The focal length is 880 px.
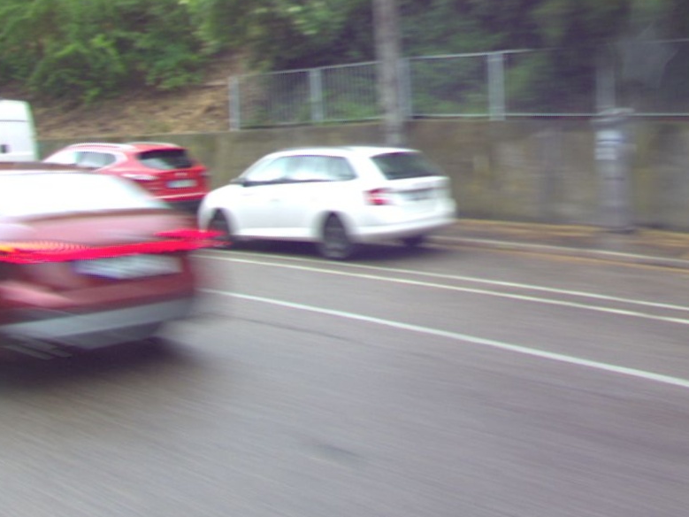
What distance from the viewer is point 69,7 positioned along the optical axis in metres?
23.3

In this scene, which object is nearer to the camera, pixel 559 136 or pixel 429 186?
pixel 429 186

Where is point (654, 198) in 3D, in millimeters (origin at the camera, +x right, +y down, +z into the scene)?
(4547, -819, 12508)

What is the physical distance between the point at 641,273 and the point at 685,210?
10.1ft

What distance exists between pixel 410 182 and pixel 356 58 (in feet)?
27.1

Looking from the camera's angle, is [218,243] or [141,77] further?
[141,77]

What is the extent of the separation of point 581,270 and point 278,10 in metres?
9.69

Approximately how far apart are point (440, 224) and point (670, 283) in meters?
3.64

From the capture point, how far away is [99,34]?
79.9 feet

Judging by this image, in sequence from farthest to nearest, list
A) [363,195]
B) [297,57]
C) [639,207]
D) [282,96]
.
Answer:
1. [282,96]
2. [297,57]
3. [639,207]
4. [363,195]

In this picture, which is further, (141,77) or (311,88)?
(141,77)

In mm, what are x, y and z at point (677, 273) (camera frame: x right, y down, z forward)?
(3724, 188, 9580)

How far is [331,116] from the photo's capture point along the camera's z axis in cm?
1917

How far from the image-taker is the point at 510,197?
14644 mm

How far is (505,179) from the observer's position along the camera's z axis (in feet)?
48.5

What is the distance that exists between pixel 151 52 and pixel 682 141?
15.6 metres

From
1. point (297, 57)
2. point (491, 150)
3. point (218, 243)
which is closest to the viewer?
point (218, 243)

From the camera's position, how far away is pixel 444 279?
32.6 ft

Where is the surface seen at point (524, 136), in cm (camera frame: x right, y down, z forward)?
(305, -197, 1453)

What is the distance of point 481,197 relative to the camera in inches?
596

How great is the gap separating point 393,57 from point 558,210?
15.3 ft

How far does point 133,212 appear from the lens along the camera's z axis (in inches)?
217

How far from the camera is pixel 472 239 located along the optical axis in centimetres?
1250
